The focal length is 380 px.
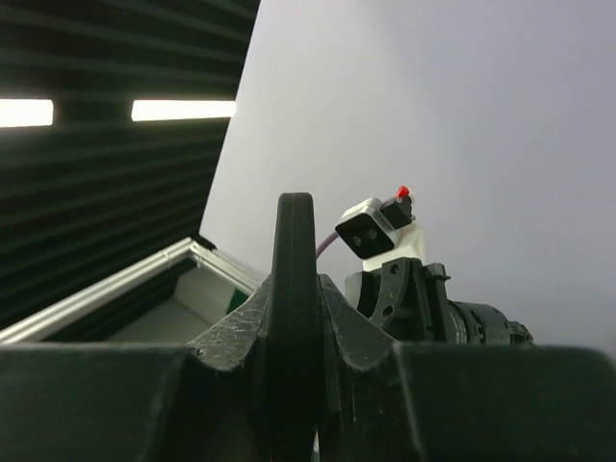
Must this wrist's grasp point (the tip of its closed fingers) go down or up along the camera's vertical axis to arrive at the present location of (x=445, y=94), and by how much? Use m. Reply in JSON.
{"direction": "up", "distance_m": 0.257}

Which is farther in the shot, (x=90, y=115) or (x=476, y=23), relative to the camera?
(x=90, y=115)

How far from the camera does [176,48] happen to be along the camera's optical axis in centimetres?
219.4

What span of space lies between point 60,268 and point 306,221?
2.869m

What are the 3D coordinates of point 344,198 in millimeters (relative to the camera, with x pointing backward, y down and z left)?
(-795, -65, -80)

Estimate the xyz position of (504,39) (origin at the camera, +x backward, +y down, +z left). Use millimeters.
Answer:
(-609, -309, -323)

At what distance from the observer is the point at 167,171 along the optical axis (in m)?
2.874

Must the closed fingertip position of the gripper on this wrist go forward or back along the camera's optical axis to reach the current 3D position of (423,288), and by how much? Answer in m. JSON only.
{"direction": "forward", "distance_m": 0.111}

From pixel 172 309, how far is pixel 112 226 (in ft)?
3.167

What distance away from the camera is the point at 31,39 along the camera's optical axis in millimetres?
1591

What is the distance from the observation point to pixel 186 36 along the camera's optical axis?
2208mm

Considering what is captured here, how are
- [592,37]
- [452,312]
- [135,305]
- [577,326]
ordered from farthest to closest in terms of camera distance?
[135,305] > [577,326] > [592,37] > [452,312]

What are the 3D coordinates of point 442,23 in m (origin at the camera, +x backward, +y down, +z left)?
(-0.634, -0.348, -0.230)

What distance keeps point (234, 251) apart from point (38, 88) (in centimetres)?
153.6

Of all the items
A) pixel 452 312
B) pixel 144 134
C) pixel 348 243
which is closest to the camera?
pixel 452 312

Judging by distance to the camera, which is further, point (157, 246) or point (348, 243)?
point (157, 246)

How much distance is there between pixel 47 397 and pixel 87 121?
244.6 cm

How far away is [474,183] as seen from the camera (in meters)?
0.690

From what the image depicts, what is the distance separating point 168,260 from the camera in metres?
0.885

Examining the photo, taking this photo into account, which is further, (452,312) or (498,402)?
(452,312)

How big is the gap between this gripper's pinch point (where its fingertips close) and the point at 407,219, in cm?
17.9

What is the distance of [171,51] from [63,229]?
1279mm

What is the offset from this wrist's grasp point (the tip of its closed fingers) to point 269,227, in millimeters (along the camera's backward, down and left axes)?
(-735, -24, 81)

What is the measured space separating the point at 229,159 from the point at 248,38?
2148mm

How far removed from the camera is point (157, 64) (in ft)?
7.136

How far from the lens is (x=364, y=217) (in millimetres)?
305

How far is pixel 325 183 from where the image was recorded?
2.623ft
